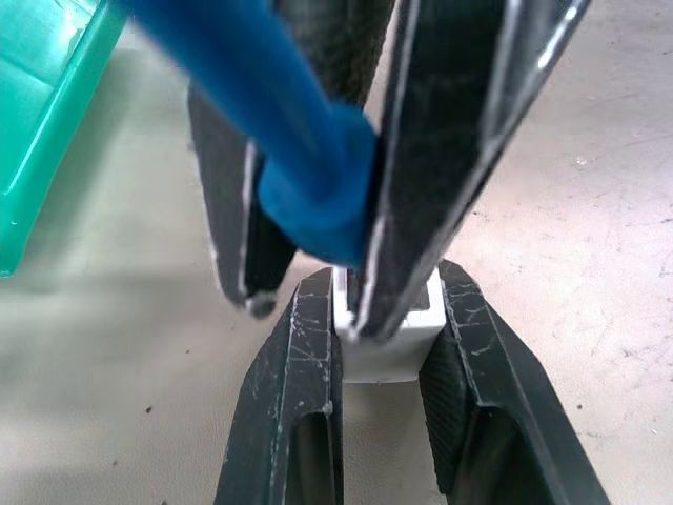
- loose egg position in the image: not in this picture
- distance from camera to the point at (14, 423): 9.2cm
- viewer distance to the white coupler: 7.3cm
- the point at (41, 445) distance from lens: 8.9cm
